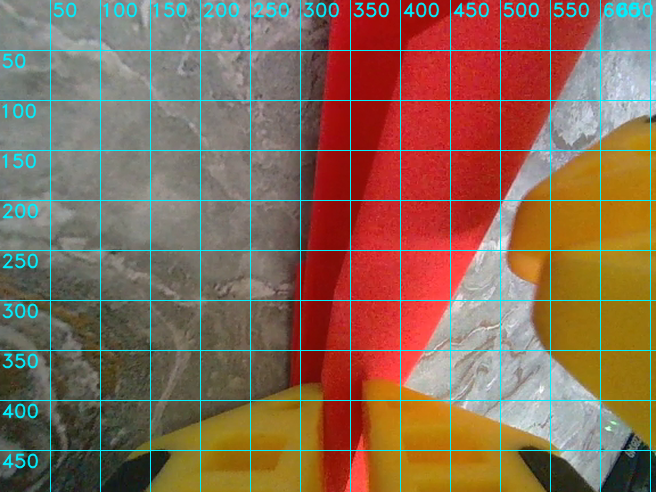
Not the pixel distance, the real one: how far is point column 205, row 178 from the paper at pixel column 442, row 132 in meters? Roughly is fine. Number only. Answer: 0.04
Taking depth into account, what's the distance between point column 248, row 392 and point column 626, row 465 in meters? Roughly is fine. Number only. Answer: 0.38
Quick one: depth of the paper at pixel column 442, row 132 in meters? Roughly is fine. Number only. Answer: 0.07
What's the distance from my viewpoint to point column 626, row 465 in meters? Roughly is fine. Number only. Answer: 0.34
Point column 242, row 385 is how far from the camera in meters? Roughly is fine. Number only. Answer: 0.08
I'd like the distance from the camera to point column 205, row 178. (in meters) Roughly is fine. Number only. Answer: 0.07
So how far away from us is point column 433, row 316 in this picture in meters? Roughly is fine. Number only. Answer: 0.10
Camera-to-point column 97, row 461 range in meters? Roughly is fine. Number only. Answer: 0.07
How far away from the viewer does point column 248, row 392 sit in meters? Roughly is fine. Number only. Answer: 0.08
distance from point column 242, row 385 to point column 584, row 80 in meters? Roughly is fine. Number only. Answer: 0.15
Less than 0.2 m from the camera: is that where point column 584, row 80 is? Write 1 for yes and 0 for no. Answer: 1
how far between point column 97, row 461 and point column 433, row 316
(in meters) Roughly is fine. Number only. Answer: 0.07
